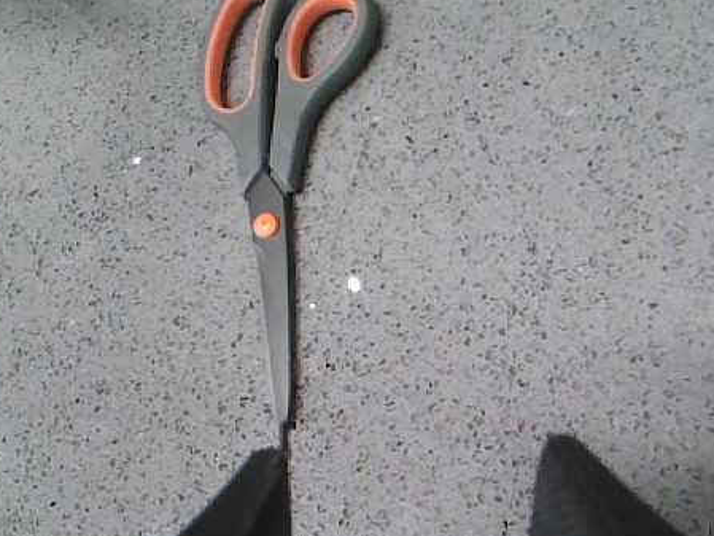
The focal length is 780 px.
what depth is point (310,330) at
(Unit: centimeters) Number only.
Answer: 29.1
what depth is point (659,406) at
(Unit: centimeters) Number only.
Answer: 23.7
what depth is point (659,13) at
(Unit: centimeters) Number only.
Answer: 28.8
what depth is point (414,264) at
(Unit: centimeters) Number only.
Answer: 28.6
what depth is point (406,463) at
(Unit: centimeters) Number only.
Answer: 25.9
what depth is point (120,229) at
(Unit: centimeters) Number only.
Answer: 34.0
